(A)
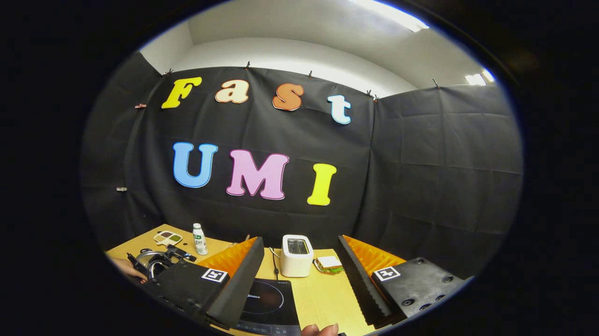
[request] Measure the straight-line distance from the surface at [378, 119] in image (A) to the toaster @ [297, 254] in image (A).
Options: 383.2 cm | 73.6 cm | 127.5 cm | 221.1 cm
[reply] 127.5 cm
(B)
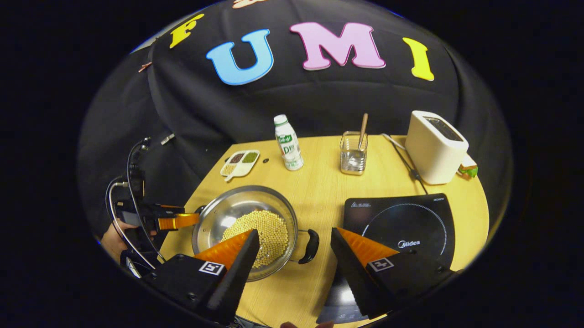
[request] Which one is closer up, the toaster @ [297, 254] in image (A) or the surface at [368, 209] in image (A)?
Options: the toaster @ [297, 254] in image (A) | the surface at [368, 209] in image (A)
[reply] the toaster @ [297, 254] in image (A)
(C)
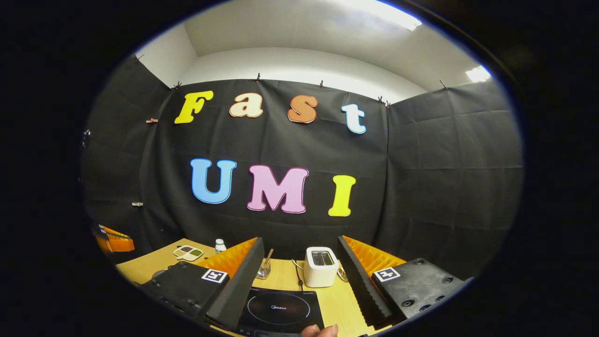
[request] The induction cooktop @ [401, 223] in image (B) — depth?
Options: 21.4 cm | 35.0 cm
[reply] 21.4 cm
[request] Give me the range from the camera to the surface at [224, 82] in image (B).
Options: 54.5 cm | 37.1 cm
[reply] 54.5 cm
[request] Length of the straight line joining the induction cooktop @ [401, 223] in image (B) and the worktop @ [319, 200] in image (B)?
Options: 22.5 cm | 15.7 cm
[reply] 22.5 cm
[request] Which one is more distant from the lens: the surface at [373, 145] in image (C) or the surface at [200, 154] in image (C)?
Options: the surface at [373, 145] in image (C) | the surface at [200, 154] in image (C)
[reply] the surface at [373, 145] in image (C)
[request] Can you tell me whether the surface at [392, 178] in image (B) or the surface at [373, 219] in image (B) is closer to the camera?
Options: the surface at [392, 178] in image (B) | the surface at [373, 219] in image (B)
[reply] the surface at [373, 219] in image (B)
